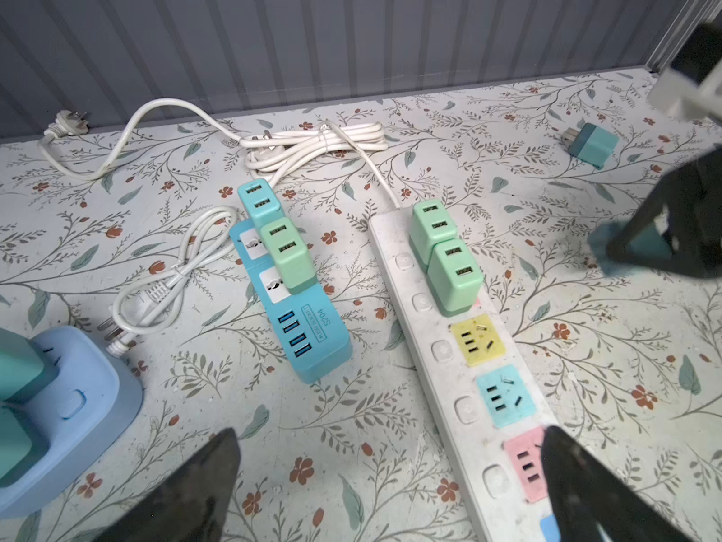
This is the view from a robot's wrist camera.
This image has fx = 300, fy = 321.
[request] Which way should I push the blue power strip at (312, 332) to get it closer to the white power strip at (498, 473): left or right, from the camera's view?
[reply] right
[request] To correct an aim that landed on the teal plug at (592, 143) when the blue power strip at (312, 332) was the target, which way in the image should it move, right or left?
[reply] left
[request] If the blue power strip at (312, 332) were put where the teal plug is and the teal plug where the blue power strip at (312, 332) is, would the teal plug be moving toward the camera?
[reply] yes
